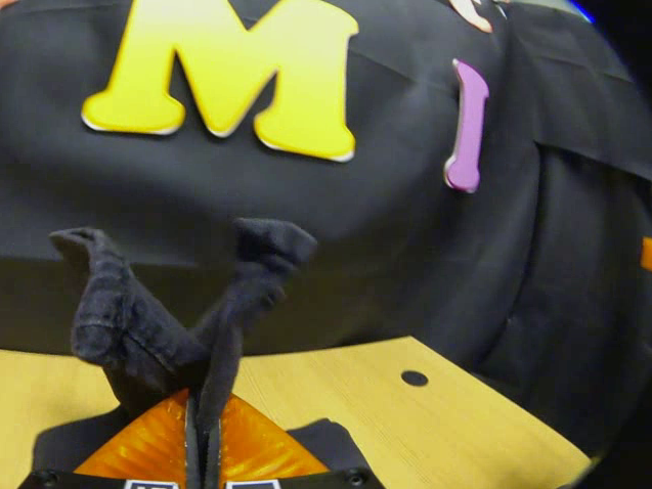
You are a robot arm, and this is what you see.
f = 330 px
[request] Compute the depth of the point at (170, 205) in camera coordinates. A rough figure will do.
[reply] Depth: 0.32 m.
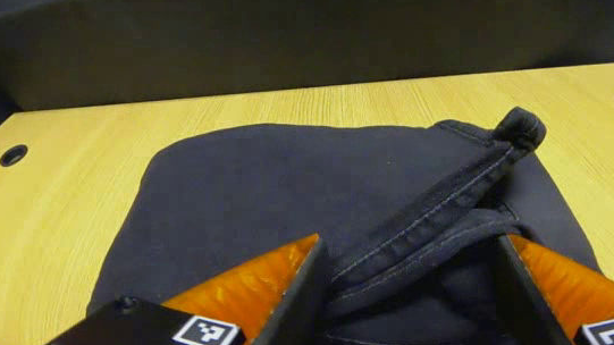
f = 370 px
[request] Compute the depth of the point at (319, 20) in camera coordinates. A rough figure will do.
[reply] Depth: 0.38 m.
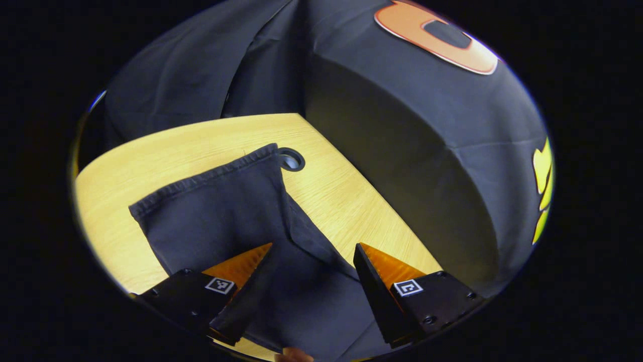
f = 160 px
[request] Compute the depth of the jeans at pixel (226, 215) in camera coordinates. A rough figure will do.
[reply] Depth: 0.13 m.
